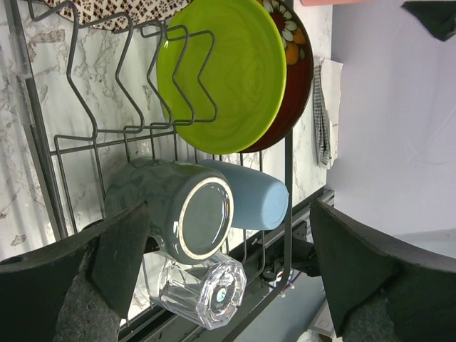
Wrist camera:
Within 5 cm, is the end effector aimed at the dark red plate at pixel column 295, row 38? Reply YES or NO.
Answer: NO
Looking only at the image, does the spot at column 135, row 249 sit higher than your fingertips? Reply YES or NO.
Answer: NO
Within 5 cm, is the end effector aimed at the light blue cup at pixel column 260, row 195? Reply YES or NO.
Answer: NO
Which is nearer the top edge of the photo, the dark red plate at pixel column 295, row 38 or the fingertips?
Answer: the dark red plate at pixel column 295, row 38
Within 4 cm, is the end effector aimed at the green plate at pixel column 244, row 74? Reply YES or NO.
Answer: YES
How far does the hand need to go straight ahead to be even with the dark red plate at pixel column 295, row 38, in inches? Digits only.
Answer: 6.9
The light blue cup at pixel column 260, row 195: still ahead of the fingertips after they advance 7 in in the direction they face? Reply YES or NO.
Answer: NO
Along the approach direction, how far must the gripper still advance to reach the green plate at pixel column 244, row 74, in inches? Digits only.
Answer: 5.9
